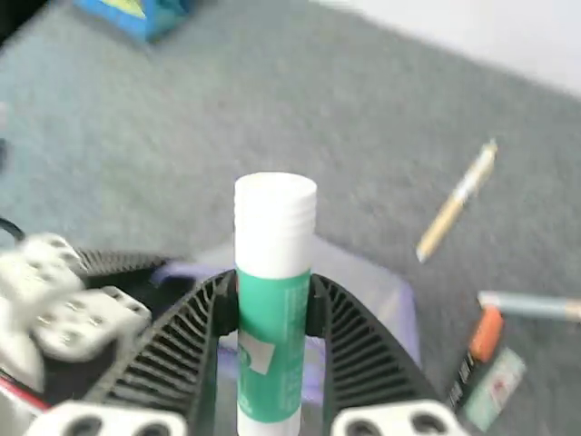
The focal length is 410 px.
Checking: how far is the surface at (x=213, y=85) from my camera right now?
It's roughly 48.6 centimetres from the lens.
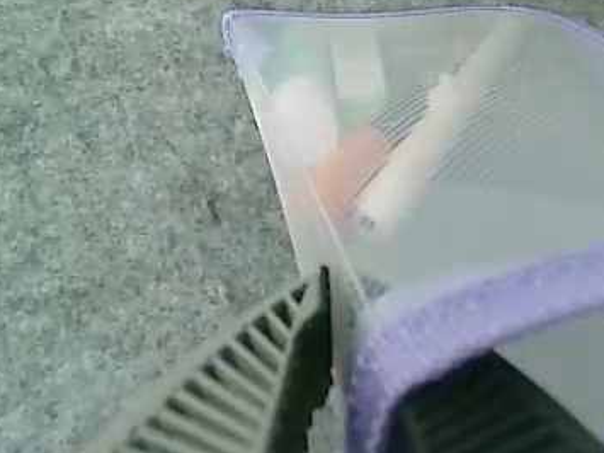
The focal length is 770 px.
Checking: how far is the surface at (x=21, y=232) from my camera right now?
It's roughly 27.5 centimetres from the lens.
